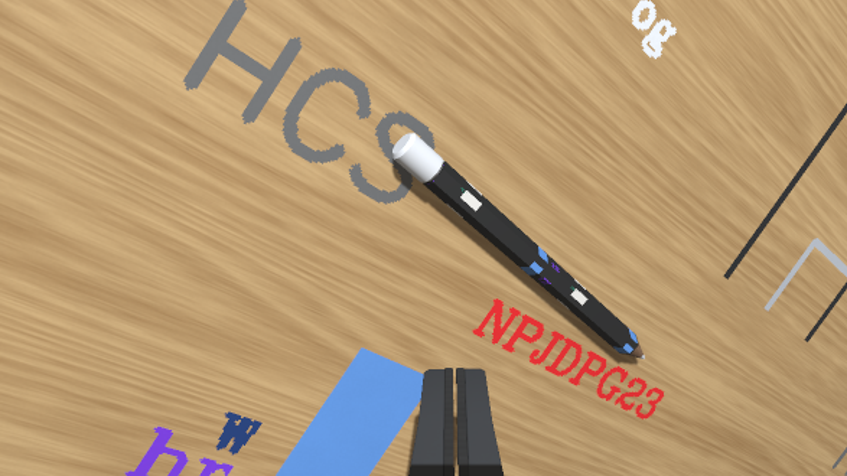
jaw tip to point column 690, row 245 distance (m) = 0.11
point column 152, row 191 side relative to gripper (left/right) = left
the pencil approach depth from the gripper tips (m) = 0.04
